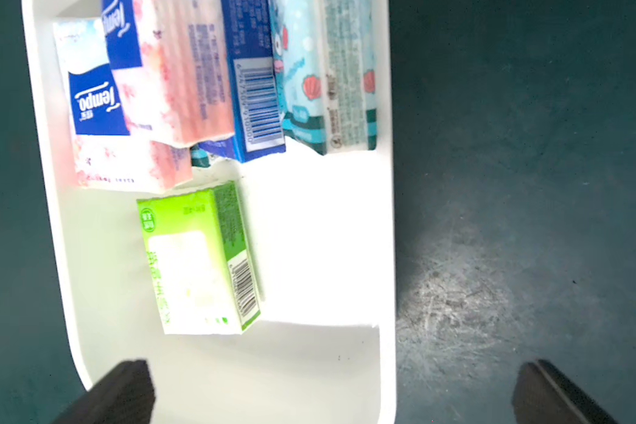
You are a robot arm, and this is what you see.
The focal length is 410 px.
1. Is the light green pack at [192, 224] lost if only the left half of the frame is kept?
No.
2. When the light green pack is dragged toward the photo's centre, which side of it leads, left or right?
Right.
